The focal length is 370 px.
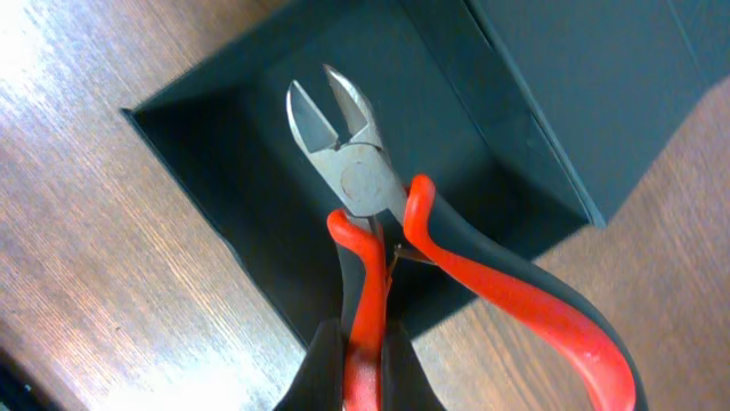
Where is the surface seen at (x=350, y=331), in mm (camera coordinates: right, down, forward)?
(-2, 29, 84)

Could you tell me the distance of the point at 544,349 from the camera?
316mm

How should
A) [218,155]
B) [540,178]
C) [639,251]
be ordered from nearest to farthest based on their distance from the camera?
1. [540,178]
2. [218,155]
3. [639,251]

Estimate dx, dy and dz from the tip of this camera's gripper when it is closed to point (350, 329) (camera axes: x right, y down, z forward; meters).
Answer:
(-0.002, -0.006, -0.010)

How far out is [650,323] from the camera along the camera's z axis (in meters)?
0.320

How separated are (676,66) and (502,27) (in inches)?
7.64

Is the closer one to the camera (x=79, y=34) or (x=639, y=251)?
(x=79, y=34)

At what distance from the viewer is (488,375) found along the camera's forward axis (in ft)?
1.035

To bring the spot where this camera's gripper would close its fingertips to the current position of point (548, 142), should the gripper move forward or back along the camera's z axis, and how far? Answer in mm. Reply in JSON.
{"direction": "forward", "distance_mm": 115}

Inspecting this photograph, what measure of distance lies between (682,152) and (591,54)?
14.0cm

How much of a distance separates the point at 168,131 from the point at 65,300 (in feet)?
0.562

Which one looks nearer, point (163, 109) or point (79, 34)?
point (163, 109)

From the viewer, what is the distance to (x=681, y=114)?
0.935ft

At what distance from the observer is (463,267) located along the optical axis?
0.272 ft

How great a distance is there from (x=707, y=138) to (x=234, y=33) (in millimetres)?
383

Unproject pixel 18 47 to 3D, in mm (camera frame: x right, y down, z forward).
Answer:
(-237, -108, 254)

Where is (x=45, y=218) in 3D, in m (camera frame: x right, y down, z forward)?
(-0.235, 0.011, 0.272)

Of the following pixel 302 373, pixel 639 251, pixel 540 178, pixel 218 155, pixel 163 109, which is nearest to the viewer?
pixel 302 373

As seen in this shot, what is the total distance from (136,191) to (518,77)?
10.67 inches

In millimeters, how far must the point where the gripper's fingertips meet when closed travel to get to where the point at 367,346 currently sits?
12

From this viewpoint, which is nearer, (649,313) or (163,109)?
(163,109)

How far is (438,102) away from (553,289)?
0.218m

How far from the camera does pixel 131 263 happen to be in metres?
0.281

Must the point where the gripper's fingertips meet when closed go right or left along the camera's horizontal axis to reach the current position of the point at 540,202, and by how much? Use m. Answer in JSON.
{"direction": "right", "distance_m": 0.126}

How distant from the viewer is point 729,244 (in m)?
0.315

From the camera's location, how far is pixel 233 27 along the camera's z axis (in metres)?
0.263

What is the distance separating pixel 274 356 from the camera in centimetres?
30.0
